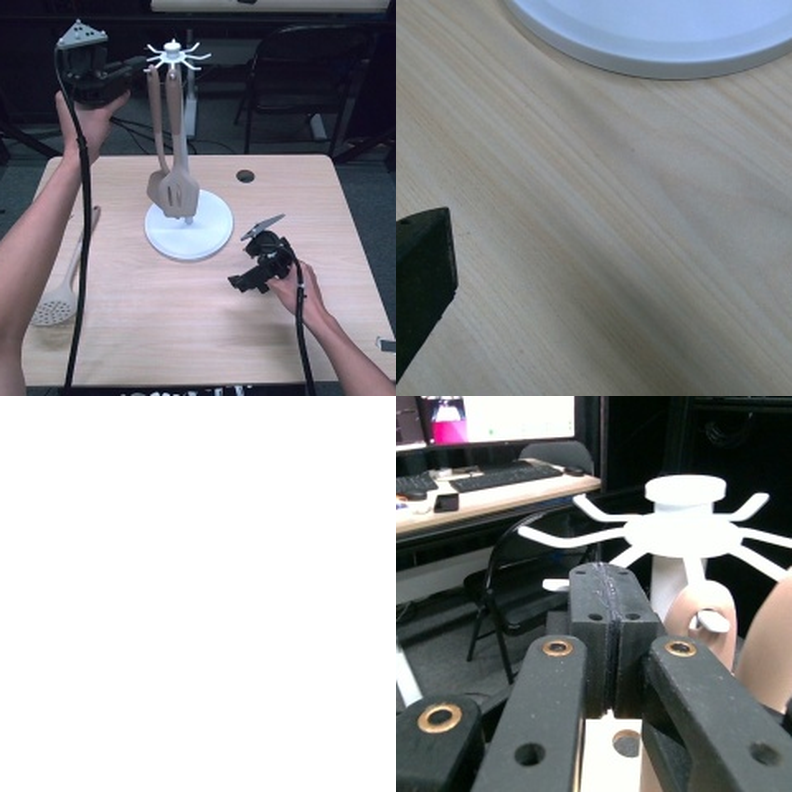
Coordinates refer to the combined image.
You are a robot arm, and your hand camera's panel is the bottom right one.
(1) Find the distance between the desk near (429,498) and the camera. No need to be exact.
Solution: around 1.2 metres
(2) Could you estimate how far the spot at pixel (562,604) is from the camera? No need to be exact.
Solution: around 1.3 metres
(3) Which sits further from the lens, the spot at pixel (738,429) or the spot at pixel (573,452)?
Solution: the spot at pixel (573,452)
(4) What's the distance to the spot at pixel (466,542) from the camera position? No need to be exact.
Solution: around 1.8 metres
